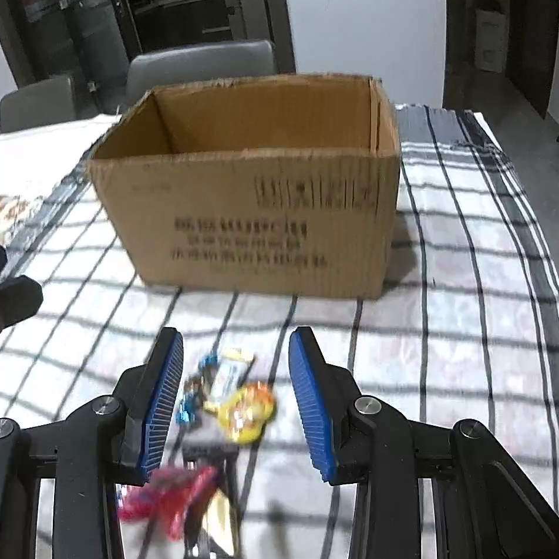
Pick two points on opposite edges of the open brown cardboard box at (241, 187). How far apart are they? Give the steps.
True size ≈ 20.7 cm
Edges: (236, 292), (248, 76)
Size in the image = √((248 − 236)² + (292 − 76)²) = 216 px
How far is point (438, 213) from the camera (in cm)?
36.1
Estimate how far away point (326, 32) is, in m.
1.156
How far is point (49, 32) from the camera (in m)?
1.538
